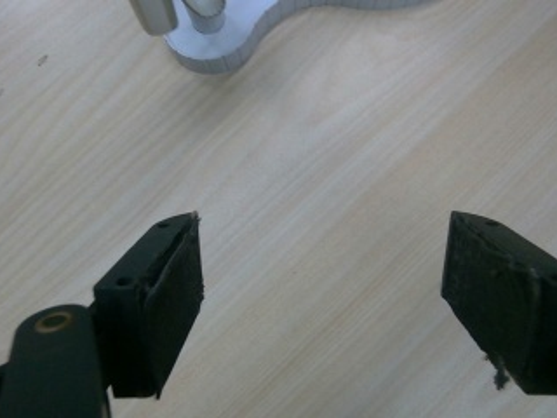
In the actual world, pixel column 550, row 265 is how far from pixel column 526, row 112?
19.4 cm

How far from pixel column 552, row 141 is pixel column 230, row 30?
20.3 cm

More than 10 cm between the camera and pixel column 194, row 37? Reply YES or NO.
YES

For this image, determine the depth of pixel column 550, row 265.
6.8 cm

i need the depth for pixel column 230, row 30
22.7 cm

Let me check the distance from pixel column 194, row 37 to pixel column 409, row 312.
20.4 cm

